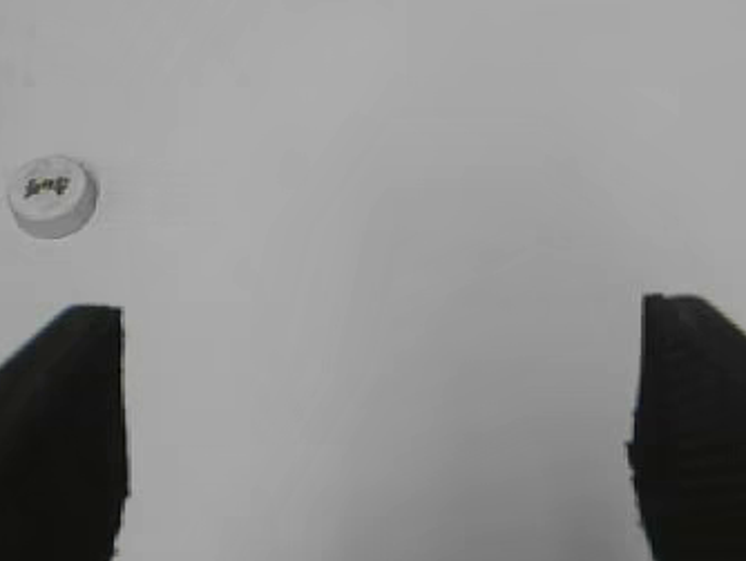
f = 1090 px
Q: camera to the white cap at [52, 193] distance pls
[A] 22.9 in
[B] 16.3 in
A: [B]
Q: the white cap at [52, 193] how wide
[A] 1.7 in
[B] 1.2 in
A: [B]
